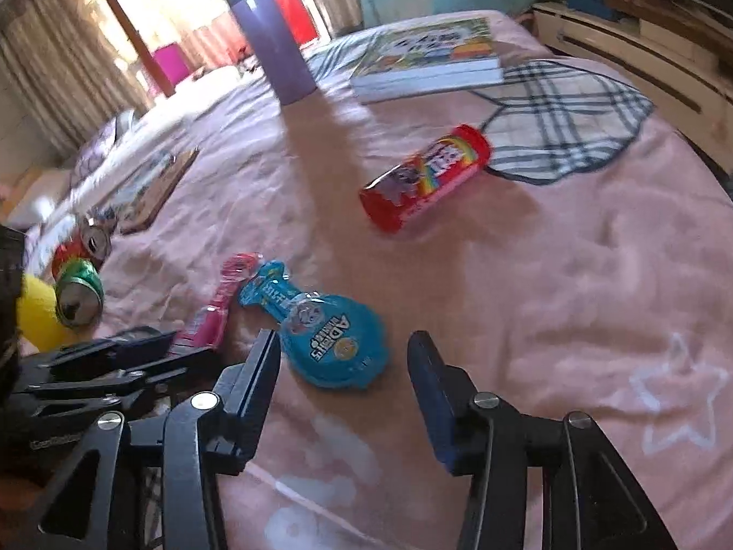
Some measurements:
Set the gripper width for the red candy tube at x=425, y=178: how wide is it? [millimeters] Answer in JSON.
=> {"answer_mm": 31}
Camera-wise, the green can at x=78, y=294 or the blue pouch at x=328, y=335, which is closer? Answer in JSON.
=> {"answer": "blue pouch"}
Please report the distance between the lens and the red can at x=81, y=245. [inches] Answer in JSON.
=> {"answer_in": 12.9}
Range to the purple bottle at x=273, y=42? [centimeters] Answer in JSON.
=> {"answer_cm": 36.6}
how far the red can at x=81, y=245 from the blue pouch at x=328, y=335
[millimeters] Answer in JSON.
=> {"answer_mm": 374}
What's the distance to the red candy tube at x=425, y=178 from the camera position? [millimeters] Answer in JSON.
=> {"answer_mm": 185}
